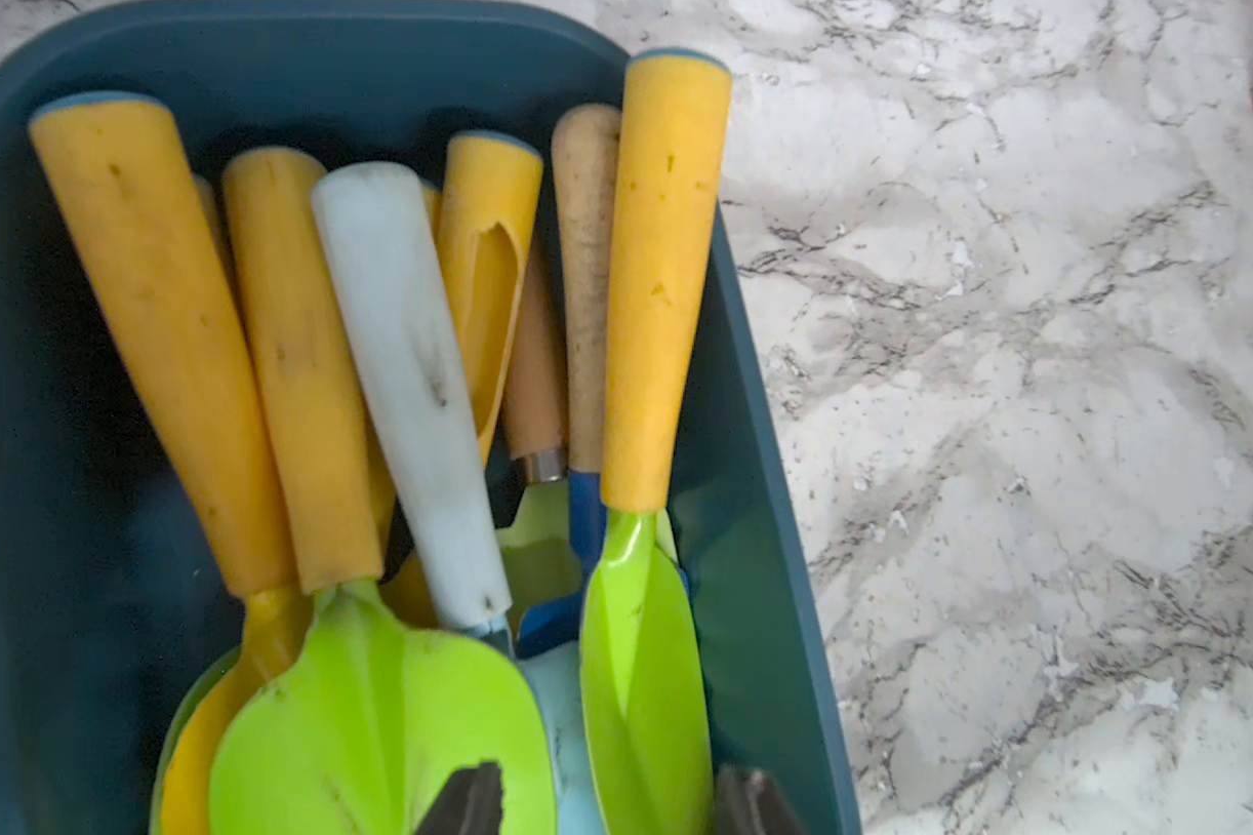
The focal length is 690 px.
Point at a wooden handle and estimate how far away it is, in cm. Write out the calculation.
Position in the image: (676, 81)
Opposite edges: (611, 277), (702, 286)
Size in pixels = sqrt((702 - 611)^2 + (286 - 277)^2) = 91 px
Actual size ≈ 2.2 cm
Depth = focal length * actual size / size in pixels = 690 * 2.2 / 91 = 16.7 cm
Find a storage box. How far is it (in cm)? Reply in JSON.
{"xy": [102, 611], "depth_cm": 15.3}
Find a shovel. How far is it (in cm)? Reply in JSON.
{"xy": [642, 649], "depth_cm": 17.6}
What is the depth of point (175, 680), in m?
0.173
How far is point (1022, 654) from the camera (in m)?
0.267
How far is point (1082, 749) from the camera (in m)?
0.269
